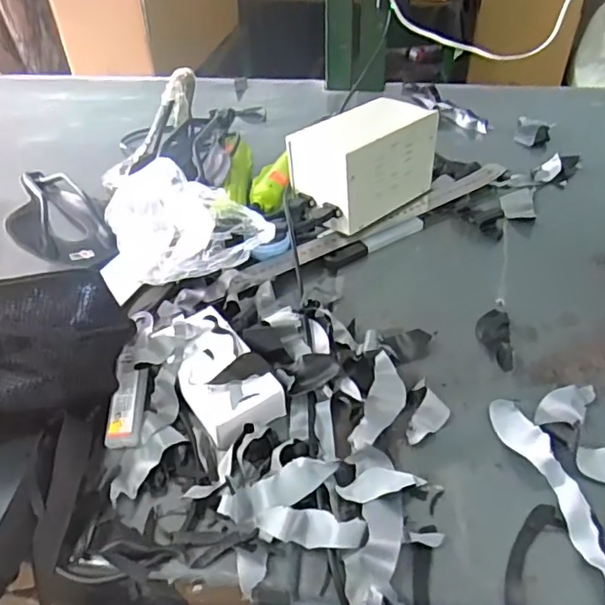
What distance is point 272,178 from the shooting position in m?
0.668

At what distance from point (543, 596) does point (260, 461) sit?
0.212 meters

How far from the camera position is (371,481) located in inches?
16.81

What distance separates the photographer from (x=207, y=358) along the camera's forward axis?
48.4cm

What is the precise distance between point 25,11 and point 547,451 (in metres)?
2.385

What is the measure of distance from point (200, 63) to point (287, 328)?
7.841 ft

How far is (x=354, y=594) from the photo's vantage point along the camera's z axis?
376mm

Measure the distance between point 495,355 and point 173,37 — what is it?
2.417 meters

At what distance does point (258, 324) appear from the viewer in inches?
20.94

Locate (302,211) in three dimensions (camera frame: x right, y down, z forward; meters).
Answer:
(0.000, -0.103, 0.653)

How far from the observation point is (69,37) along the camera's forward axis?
1.920m

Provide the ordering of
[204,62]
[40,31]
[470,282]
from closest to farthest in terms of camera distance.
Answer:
[470,282] < [40,31] < [204,62]

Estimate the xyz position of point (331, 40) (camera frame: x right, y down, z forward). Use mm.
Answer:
(46, -405, 893)

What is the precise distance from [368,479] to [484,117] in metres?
0.624

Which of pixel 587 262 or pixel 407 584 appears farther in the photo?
pixel 587 262

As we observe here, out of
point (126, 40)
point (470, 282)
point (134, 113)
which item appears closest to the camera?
point (470, 282)

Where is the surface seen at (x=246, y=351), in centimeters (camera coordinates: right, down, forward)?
(-4.7, 4.1, 48.8)

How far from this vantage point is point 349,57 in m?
0.903

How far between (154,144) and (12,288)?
13.86 inches

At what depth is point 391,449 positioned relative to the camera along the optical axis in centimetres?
45.6

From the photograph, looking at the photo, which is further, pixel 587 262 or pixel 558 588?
pixel 587 262

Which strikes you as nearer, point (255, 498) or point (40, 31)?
point (255, 498)

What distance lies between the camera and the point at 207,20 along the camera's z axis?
2.537 m
